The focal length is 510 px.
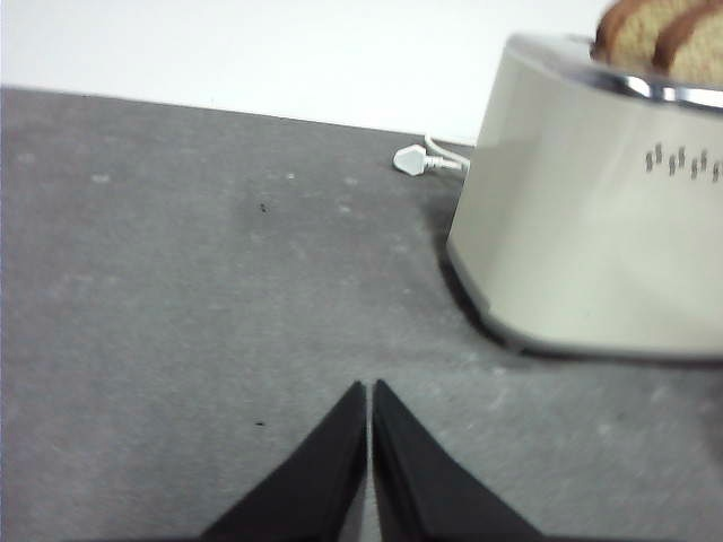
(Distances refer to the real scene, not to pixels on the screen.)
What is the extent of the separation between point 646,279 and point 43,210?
43.3 cm

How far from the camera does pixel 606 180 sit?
0.905 ft

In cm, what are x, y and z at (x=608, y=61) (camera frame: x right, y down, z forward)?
(13.4, -11.8, 29.0)

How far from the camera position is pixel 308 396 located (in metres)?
0.286

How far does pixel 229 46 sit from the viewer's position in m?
0.652

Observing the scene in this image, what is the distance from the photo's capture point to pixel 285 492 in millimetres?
76

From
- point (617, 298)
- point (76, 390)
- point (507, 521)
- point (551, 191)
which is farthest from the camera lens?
point (617, 298)

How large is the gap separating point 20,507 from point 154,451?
54 millimetres

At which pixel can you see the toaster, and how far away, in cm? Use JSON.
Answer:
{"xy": [593, 216], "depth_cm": 28.7}

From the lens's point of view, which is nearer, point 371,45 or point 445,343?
point 445,343

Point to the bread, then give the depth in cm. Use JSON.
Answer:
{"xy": [691, 44], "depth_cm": 28.9}

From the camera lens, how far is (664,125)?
0.849ft

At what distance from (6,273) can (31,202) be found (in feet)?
0.335

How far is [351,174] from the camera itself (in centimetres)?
58.1

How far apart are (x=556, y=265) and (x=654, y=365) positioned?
0.442 ft

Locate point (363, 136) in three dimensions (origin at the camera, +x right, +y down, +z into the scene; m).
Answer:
(-0.009, -0.187, 0.708)

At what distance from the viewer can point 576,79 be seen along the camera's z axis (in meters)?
0.268

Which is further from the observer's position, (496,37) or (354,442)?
(496,37)

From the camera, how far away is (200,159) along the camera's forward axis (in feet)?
1.759
